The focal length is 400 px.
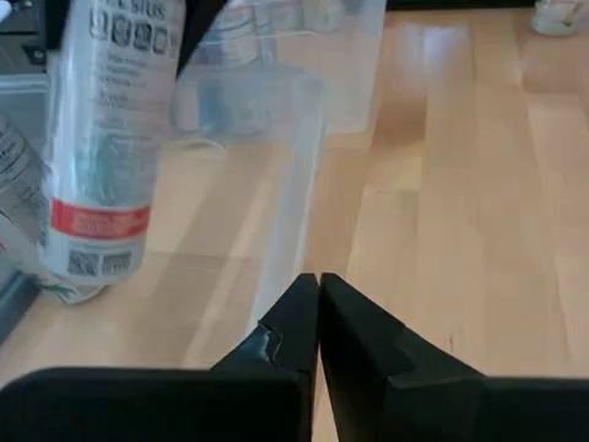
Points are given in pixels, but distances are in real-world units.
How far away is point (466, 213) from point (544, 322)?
98 mm

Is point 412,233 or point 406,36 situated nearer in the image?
point 412,233

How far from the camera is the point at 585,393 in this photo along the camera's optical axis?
35 mm

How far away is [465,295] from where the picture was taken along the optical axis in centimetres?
28.0

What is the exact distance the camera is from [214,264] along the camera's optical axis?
317 mm

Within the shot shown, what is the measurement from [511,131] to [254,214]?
0.252 metres

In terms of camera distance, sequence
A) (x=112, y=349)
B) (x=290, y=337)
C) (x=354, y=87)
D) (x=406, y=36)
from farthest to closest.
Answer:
(x=406, y=36) > (x=354, y=87) > (x=112, y=349) > (x=290, y=337)

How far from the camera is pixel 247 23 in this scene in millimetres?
326

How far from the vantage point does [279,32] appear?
332 millimetres

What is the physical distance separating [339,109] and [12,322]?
342 millimetres

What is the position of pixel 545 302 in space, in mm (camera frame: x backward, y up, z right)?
(-272, -54, 166)

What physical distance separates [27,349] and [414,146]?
0.369 m

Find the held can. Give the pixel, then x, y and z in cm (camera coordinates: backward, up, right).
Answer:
(106, 135), at (-16.7, 3.7, -8.2)

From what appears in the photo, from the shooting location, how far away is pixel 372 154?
38.3 centimetres

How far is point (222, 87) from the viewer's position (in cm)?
37.3

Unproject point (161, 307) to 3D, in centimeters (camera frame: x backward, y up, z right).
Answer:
(-29.6, -6.6, -10.2)

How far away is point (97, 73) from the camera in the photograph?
157 mm

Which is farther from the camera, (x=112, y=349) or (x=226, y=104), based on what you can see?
(x=226, y=104)
